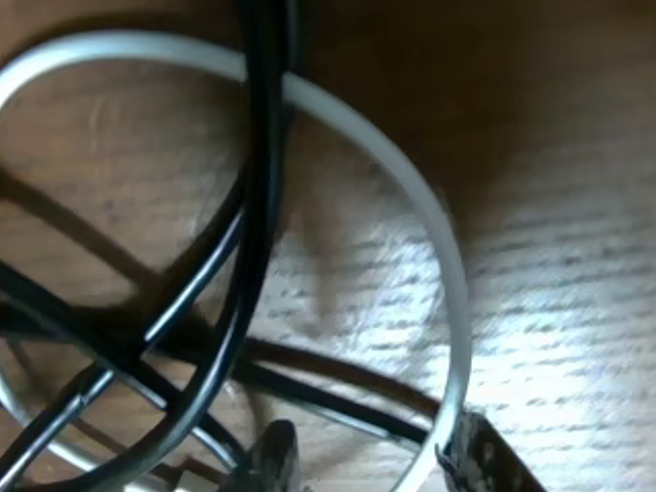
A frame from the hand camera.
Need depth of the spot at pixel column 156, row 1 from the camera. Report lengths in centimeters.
It's roughly 9 cm from the lens.

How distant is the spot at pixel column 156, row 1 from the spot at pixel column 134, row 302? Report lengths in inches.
The distance is about 2 in.

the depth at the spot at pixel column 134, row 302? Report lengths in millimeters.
Its depth is about 115 mm.

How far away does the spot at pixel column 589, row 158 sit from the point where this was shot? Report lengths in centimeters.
Looks like 9 cm.

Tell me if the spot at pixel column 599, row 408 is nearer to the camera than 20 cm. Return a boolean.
True

